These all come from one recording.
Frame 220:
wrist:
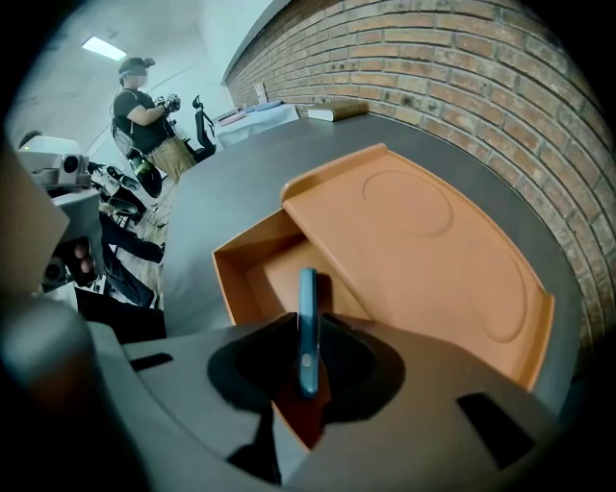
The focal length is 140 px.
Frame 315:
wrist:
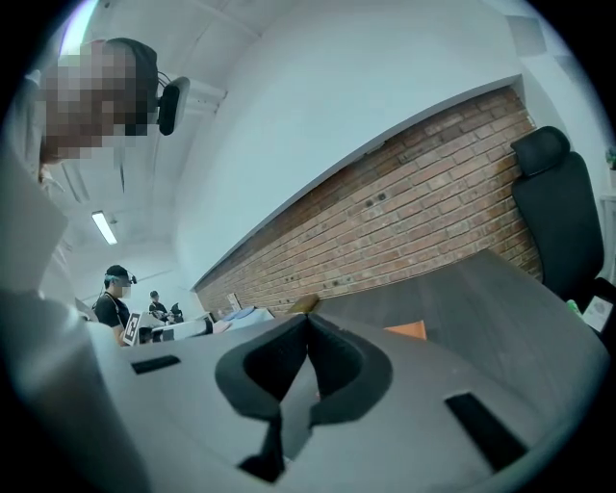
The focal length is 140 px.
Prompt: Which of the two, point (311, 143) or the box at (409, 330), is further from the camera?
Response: point (311, 143)

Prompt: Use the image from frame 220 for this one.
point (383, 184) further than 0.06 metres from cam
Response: Yes

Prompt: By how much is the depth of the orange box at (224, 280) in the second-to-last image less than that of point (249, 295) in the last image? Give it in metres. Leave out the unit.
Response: 1.413

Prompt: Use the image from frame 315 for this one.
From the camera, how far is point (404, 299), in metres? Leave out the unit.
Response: 0.506

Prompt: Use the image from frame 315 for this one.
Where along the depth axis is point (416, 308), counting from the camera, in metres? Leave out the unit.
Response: 0.422

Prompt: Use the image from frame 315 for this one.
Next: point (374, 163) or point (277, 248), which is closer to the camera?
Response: point (374, 163)

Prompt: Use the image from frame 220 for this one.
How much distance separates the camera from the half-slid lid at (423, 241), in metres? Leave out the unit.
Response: 0.080

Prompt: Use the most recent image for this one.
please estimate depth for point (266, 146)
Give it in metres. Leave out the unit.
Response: 0.781

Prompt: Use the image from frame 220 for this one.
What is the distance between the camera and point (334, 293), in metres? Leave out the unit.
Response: 0.130

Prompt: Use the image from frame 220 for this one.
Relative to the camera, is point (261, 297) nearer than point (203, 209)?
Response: Yes

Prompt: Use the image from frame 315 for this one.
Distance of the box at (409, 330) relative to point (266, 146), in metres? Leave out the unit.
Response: 1.090

